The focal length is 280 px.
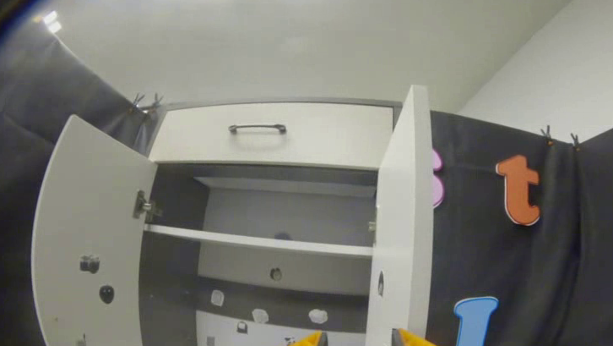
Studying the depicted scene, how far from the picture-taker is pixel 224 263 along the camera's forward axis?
2.386 ft

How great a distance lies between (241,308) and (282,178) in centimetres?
44.6

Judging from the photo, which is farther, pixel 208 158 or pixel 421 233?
pixel 208 158

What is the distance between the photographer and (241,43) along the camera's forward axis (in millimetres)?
1990

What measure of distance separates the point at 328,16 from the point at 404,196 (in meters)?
2.041

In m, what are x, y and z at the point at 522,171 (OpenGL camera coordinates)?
(0.732, 0.042, -0.727)

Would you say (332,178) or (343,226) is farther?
(343,226)

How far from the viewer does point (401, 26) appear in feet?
5.682

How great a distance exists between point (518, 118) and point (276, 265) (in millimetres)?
1903

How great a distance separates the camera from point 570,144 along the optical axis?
0.758m

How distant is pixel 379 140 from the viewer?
500 millimetres

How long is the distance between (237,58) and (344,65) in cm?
92.9

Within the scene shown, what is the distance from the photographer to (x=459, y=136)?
0.838 m

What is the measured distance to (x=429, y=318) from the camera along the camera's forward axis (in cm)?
60.0

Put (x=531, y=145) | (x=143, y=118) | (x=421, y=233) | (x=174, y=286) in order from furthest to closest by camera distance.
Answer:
(x=143, y=118) > (x=531, y=145) > (x=174, y=286) > (x=421, y=233)

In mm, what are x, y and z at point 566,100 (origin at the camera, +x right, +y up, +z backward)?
(1468, 605, -1015)

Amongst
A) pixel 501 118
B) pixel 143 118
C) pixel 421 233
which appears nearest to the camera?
pixel 421 233

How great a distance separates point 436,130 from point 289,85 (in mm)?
1963

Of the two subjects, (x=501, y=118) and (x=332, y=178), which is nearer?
(x=332, y=178)

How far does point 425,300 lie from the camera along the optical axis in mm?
151

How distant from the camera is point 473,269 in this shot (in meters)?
0.630

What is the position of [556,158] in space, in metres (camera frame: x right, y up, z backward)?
(0.937, 0.120, -0.726)

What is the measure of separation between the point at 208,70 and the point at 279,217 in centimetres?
215.9
